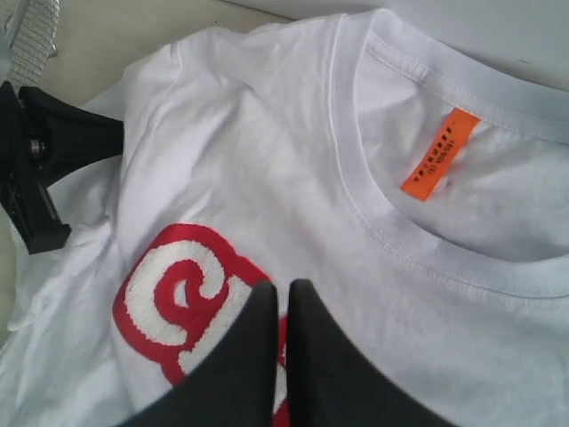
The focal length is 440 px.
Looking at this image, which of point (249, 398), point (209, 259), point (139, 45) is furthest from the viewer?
point (139, 45)

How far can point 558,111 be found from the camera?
0.696ft

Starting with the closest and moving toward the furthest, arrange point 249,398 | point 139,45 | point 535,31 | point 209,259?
1. point 249,398
2. point 535,31
3. point 209,259
4. point 139,45

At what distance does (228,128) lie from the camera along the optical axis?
293 millimetres

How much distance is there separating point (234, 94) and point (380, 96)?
0.323ft

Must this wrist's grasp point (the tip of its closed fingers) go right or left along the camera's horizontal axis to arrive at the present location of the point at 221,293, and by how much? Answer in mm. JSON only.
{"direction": "left", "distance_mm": 38}

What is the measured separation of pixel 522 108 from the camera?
222mm

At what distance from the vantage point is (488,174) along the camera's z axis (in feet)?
0.731

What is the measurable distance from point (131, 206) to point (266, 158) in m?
0.103

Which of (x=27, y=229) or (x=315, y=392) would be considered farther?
(x=27, y=229)

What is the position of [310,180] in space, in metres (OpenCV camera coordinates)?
(0.016, -0.009, 0.260)

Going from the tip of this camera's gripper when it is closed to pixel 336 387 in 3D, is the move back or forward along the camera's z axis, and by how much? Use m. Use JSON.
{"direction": "back", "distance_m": 0.050}

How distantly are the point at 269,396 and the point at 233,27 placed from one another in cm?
31.2

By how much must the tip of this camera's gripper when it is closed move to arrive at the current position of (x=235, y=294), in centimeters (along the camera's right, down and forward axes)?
(-2.9, 2.9, 15.0)

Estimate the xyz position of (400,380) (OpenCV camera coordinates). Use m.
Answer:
(0.057, 0.089, 0.214)

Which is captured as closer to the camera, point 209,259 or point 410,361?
point 410,361

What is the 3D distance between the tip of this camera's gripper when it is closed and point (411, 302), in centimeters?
12.2

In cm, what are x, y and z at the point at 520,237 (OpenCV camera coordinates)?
(11.2, 1.9, 20.8)

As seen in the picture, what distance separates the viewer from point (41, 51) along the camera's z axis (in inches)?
15.08

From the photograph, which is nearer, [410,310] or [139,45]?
[410,310]

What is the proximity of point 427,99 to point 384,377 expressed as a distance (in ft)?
0.672

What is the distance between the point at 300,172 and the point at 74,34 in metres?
0.296

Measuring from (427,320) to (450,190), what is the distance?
0.219ft

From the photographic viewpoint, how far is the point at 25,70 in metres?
0.366

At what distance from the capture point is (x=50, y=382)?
0.308 meters

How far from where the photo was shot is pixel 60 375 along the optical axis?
0.306 m

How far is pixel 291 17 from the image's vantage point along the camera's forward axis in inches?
11.95
